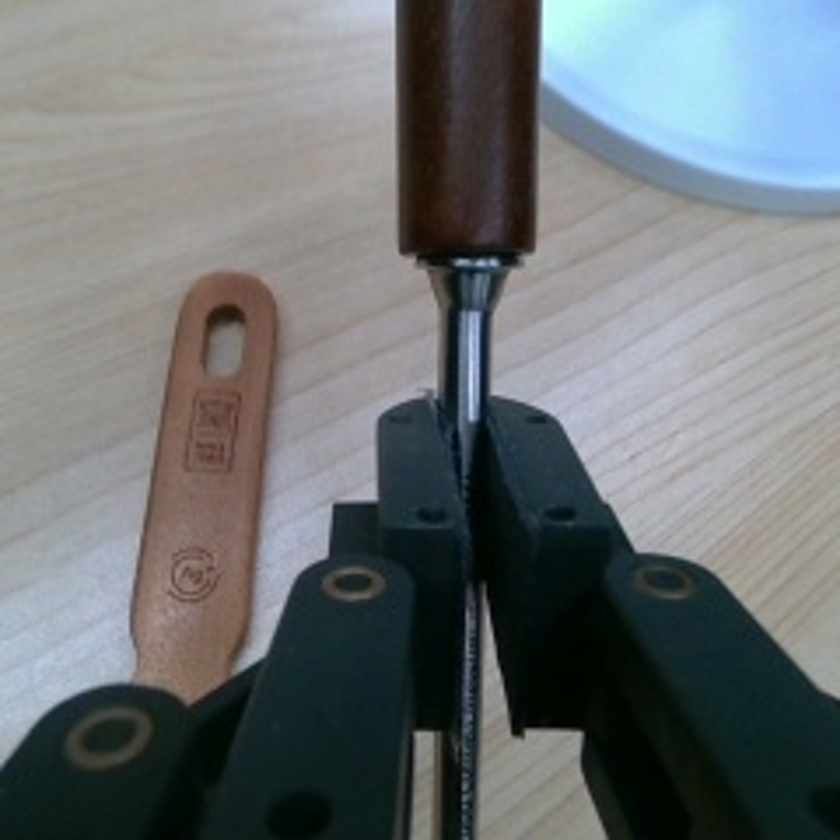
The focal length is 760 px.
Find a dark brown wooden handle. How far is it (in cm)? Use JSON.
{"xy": [467, 40], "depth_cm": 8.7}
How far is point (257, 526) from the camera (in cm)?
17.3
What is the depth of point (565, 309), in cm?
21.1
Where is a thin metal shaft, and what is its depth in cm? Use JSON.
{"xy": [467, 274], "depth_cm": 9.4}
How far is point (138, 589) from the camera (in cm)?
16.5
